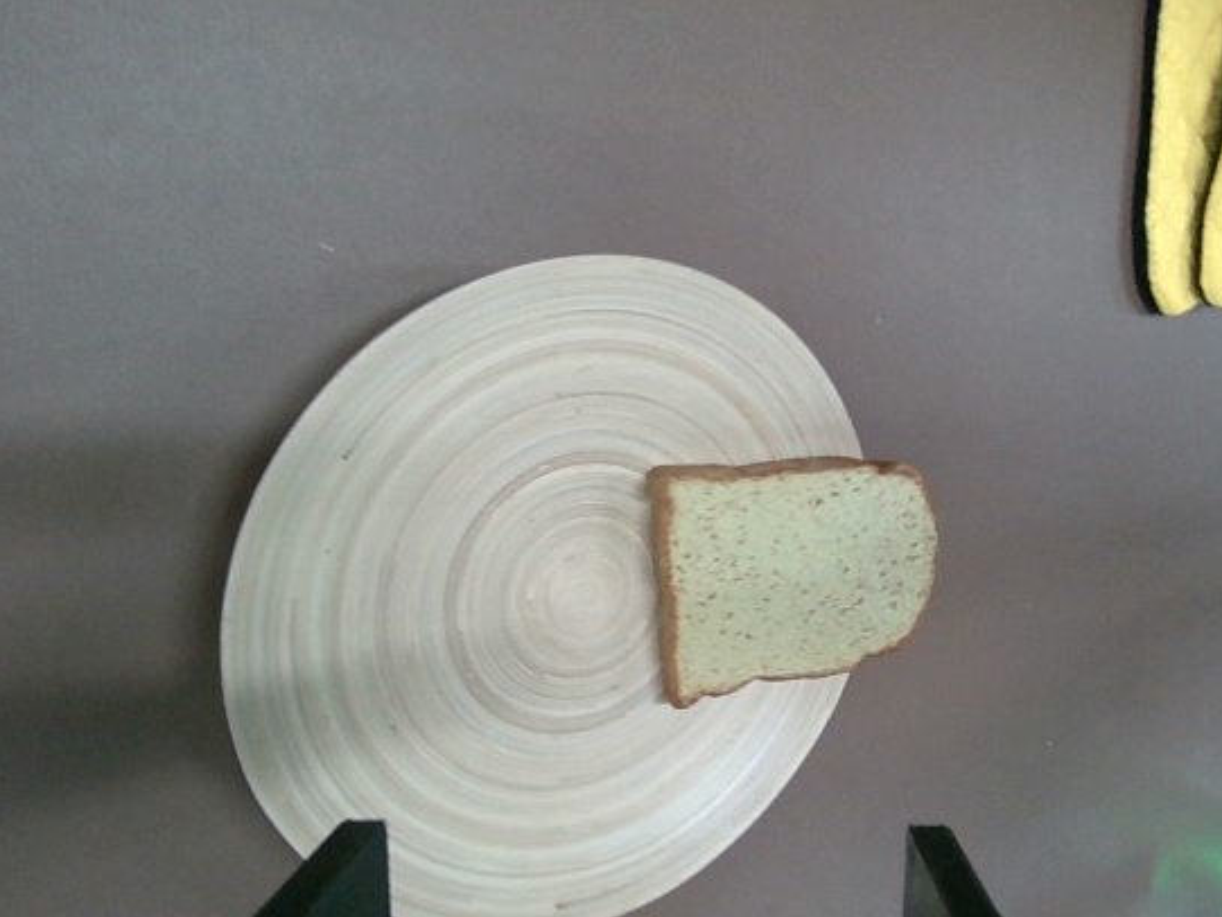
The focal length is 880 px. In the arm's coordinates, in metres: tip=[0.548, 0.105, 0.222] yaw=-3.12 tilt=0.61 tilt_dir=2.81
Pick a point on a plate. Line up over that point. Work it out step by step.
Plate: pixel (439, 613)
Where the gripper would land: (372, 550)
Gap right in the image ≈ 0.024 m
Gap up in the image ≈ -0.035 m
Image right, in the arm's axes = (cos(yaw), sin(yaw)) = (cos(-3.12), sin(-3.12)) = (-1.000, -0.022)
Image up, in the arm's axes = (-sin(yaw), cos(yaw)) = (0.022, -1.000)
Move = gap right · image right + gap up · image up = 0.024 · (-1.000, -0.022) + (-0.035) · (0.022, -1.000) = (-0.025, 0.034) m
Target = tip + move = (0.548, 0.105) + (-0.025, 0.034) = (0.523, 0.139) m
Distance to move = √((-0.025)² + 0.034²) = 0.042 m
Already lined up (within 0.02 m)? 0.042 ≥ 0.02, so no
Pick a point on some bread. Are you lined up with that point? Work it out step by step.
Bread: pixel (796, 563)
Where the gripper would land: (372, 550)
Gap right in the image ≈ 0.186 m
Gap up in the image ≈ -0.039 m
Image right, in the arm's axes = (cos(yaw), sin(yaw)) = (cos(-3.12), sin(-3.12)) = (-1.000, -0.022)
Image up, in the arm's axes = (-sin(yaw), cos(yaw)) = (0.022, -1.000)
Move = gap right · image right + gap up · image up = 0.186 · (-1.000, -0.022) + (-0.039) · (0.022, -1.000) = (-0.187, 0.035) m
Target = tip + move = (0.548, 0.105) + (-0.187, 0.035) = (0.361, 0.140) m
Distance to move = √((-0.187)² + 0.035²) = 0.190 m
Lined up (within 0.02 m)? 0.190 ≥ 0.02, so no
